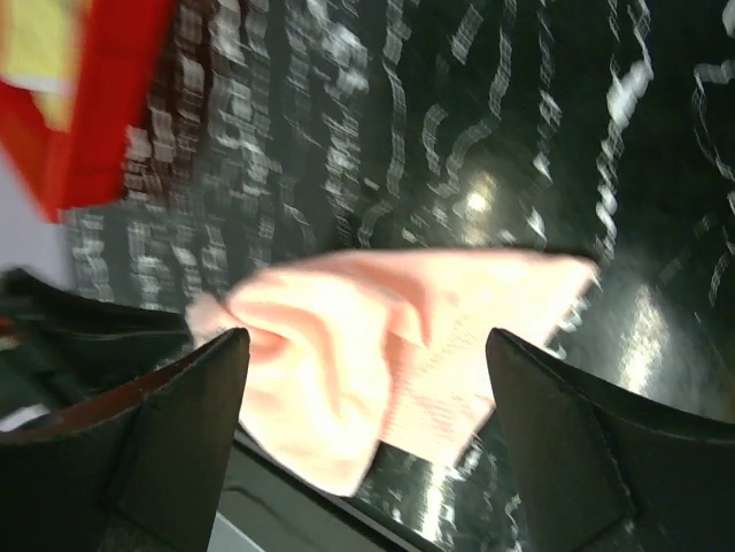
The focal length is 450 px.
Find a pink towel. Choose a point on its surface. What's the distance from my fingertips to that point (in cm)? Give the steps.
Where the fingertips would meet: at (366, 339), depth ≈ 14.9 cm
Pink towel: at (369, 338), depth ≈ 34.3 cm
Ahead = object depth - fingertip depth = 34.3 - 14.9 = 19.4 cm
Right of the fingertips ≈ 0.0 cm
Down from the fingertips ≈ 2.4 cm
Straight-line distance = sqrt(ahead^2 + right^2 + down^2) = sqrt(19.4^2 + 0.0^2 + 2.4^2) = 19.5 cm
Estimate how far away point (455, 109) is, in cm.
28.2
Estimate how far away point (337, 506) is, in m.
0.441
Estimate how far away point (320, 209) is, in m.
0.363
